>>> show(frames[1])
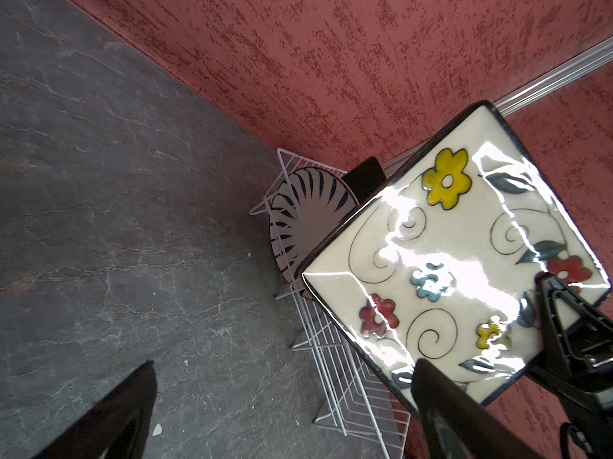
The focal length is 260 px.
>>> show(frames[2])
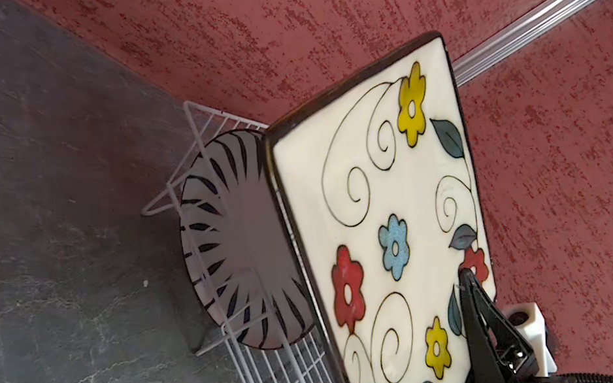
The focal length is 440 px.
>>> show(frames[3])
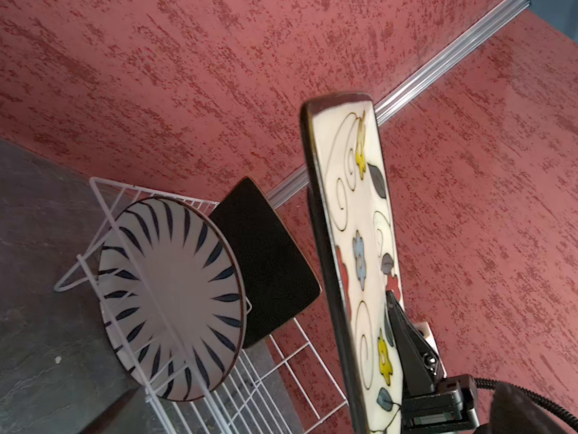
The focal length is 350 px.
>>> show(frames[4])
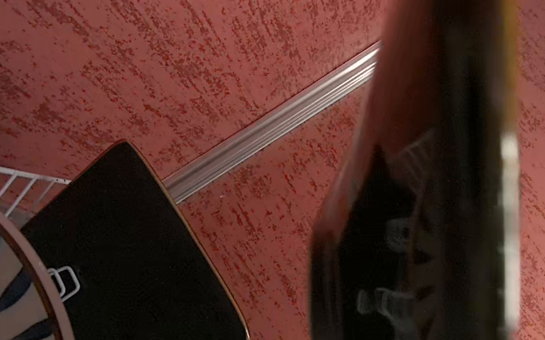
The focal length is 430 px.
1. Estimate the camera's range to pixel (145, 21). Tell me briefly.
In camera coordinates, pixel (145, 21) has a depth of 21.5 inches.
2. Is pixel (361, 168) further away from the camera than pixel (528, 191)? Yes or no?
No
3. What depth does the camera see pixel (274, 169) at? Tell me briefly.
Pixel (274, 169) is at a depth of 30.9 inches.
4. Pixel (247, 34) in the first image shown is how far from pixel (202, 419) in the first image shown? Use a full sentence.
Pixel (202, 419) in the first image shown and pixel (247, 34) in the first image shown sit about 20.3 inches from each other.
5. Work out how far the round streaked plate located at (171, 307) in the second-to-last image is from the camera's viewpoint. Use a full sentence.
The round streaked plate located at (171, 307) in the second-to-last image sits 15.3 inches from the camera.
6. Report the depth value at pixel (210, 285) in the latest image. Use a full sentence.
In camera coordinates, pixel (210, 285) in the latest image has a depth of 15.4 inches.
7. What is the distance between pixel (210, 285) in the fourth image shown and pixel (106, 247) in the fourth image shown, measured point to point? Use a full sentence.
The 3D distance between pixel (210, 285) in the fourth image shown and pixel (106, 247) in the fourth image shown comes to 4.3 inches.
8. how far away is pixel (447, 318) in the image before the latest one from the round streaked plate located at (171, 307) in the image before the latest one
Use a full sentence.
From the round streaked plate located at (171, 307) in the image before the latest one to pixel (447, 318) in the image before the latest one it is 21.7 inches.
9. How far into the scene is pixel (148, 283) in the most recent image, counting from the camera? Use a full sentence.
The distance between the lens and pixel (148, 283) in the most recent image is 16.7 inches.
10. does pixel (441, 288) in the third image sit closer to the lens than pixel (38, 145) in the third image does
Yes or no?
No
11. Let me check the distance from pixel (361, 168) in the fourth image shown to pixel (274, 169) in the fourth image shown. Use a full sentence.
The straight-line distance between pixel (361, 168) in the fourth image shown and pixel (274, 169) in the fourth image shown is 28.2 inches.
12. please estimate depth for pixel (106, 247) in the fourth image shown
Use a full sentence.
The image puts pixel (106, 247) in the fourth image shown at a depth of 17.4 inches.
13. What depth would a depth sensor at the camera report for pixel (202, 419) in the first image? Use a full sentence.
The camera sees pixel (202, 419) in the first image at a depth of 10.7 inches.
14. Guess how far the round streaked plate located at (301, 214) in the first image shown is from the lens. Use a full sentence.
The camera is separated from the round streaked plate located at (301, 214) in the first image shown by 17.2 inches.
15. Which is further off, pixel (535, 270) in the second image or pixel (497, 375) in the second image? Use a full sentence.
Of pixel (535, 270) in the second image and pixel (497, 375) in the second image, the more remote from the camera is pixel (535, 270) in the second image.
